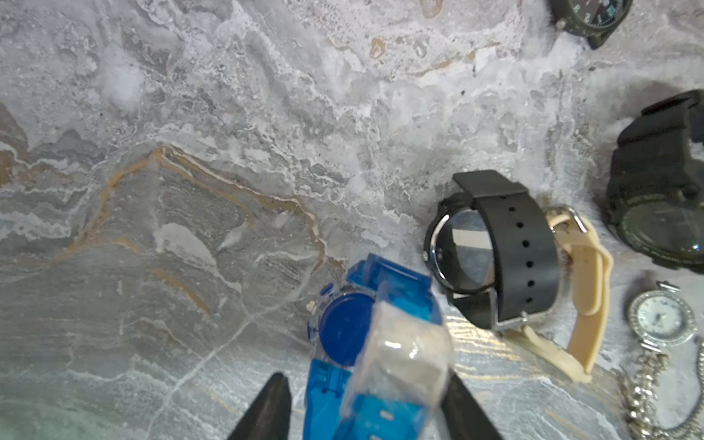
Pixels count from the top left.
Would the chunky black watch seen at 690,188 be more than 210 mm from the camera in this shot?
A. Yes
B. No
B
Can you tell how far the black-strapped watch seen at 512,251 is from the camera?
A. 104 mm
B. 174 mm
A
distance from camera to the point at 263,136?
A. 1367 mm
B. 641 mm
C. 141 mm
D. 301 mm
C
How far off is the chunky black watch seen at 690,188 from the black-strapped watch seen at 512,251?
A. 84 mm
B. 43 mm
A
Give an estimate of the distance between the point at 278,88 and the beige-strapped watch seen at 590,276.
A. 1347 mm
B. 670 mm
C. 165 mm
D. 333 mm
C
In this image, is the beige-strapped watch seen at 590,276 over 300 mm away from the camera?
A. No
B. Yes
A
